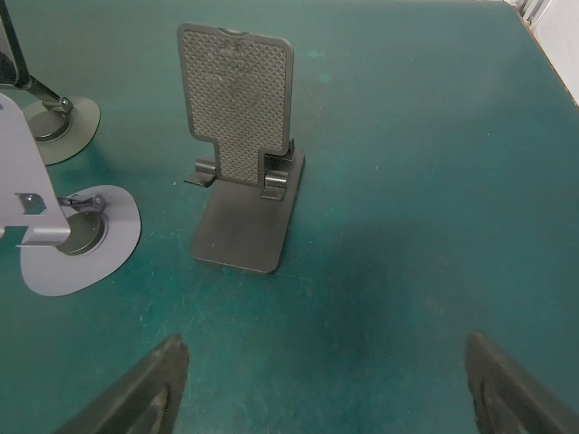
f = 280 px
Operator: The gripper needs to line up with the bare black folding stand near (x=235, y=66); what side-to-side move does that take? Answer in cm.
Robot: left: 5.0
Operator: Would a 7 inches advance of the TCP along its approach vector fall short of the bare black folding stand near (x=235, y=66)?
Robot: no
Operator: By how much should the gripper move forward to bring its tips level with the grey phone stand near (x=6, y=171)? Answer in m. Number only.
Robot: 0.083
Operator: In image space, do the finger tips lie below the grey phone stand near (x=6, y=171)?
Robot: yes
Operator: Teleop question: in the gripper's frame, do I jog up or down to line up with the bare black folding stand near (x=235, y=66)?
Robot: up
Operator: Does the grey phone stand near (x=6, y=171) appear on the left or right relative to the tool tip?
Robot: left
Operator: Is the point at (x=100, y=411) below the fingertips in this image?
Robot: yes
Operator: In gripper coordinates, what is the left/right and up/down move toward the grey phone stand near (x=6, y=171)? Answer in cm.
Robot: left: 17.3 and up: 2.6
